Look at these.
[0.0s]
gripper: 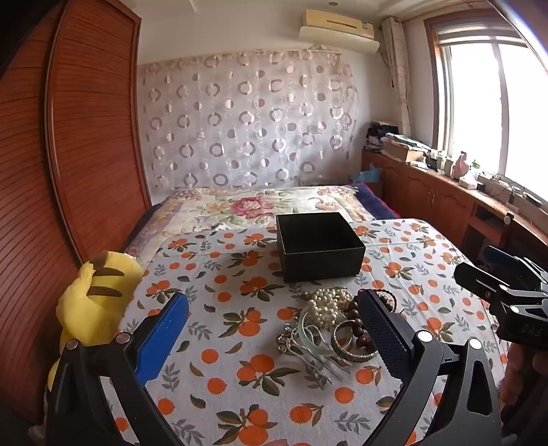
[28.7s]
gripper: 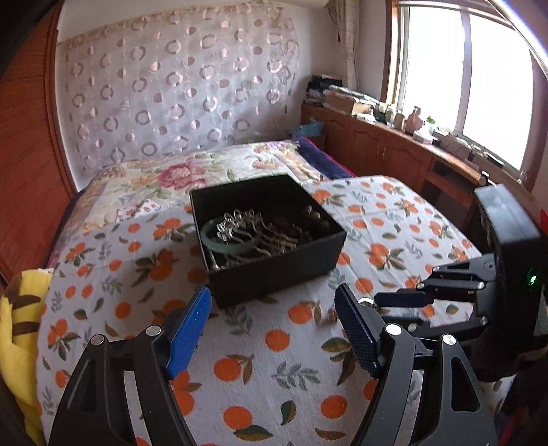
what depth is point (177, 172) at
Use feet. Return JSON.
{"answer_ft": 3.3}
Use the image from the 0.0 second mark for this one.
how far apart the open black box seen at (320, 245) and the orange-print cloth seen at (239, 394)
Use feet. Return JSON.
{"answer_ft": 1.0}
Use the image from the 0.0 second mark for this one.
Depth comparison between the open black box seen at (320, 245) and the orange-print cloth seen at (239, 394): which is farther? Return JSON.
{"answer": "open black box"}
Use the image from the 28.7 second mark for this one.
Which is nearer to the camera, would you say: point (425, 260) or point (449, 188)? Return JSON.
{"answer": "point (425, 260)"}
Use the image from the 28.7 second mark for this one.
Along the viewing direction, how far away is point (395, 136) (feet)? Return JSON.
{"answer_ft": 3.8}
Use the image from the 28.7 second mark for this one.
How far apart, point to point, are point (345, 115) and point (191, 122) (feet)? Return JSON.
{"answer_ft": 4.5}
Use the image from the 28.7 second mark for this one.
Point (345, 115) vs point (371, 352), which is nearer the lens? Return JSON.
{"answer": "point (371, 352)"}
